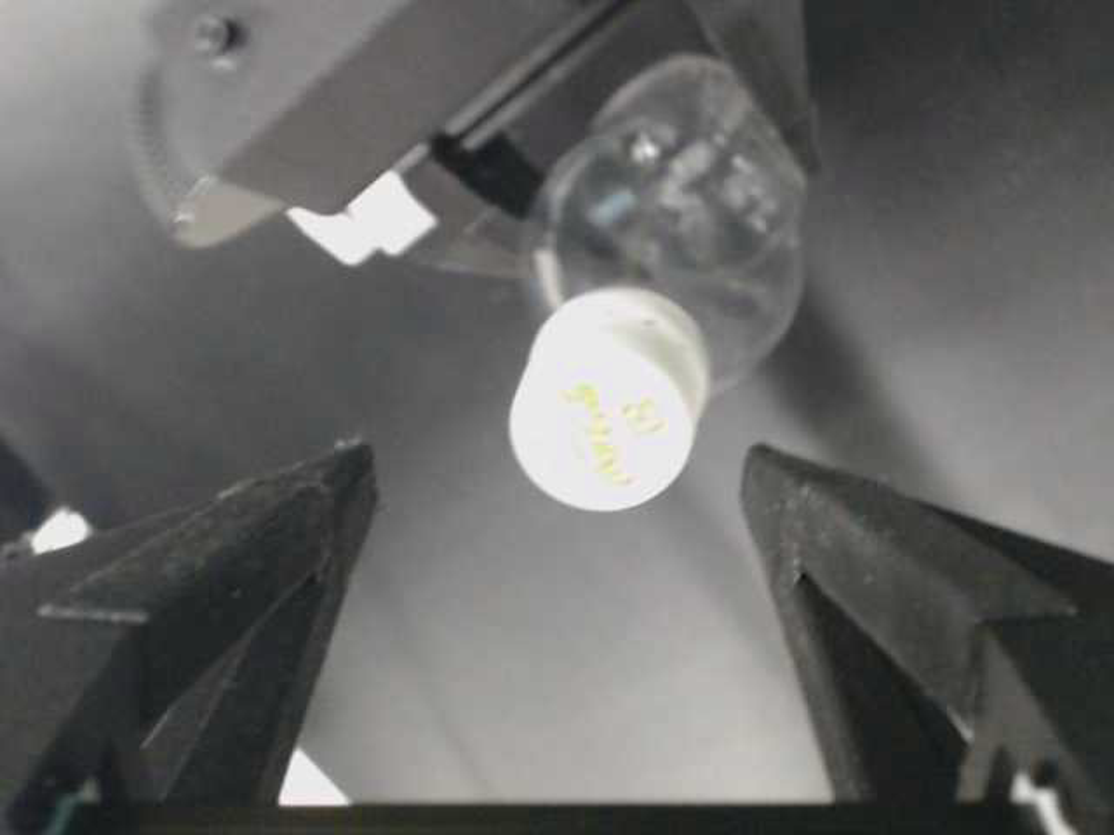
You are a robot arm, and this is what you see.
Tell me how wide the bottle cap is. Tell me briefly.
The breadth of the bottle cap is about 3.1 cm.

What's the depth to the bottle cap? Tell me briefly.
In camera coordinates, the bottle cap has a depth of 18.8 cm.

